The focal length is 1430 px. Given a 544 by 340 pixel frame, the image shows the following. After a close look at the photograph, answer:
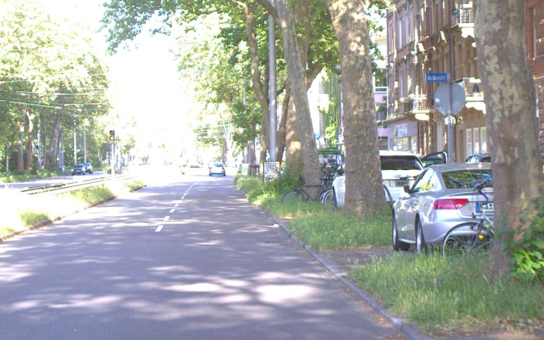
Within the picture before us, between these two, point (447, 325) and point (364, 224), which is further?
point (364, 224)

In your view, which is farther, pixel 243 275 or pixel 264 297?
pixel 243 275

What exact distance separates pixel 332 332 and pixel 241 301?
10.0 feet

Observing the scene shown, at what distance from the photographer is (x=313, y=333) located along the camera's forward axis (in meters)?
12.4

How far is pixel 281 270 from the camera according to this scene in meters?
19.7

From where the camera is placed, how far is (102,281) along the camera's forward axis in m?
17.8

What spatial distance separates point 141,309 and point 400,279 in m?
2.78

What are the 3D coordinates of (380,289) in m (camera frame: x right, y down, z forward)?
(1.21, 1.31, 15.93)

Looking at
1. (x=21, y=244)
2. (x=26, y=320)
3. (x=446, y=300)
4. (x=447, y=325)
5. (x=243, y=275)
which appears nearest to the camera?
(x=447, y=325)

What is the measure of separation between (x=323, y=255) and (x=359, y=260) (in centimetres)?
213

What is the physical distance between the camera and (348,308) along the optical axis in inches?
576

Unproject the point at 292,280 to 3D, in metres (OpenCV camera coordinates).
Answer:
(0.26, 1.39, 18.18)

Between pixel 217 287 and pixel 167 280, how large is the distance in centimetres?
102

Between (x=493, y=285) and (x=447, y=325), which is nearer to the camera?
(x=447, y=325)

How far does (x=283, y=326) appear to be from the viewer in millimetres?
12889

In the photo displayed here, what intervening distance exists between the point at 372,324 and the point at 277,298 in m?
2.64

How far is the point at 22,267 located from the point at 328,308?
663cm

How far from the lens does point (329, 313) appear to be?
1417 cm

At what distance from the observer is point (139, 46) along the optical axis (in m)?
64.3

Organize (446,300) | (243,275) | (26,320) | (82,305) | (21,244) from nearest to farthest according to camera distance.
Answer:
(446,300), (26,320), (82,305), (243,275), (21,244)

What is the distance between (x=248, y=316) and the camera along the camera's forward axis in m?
14.0

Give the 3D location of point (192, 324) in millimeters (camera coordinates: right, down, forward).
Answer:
(-727, 1411, 13171)

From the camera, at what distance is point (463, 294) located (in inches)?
493
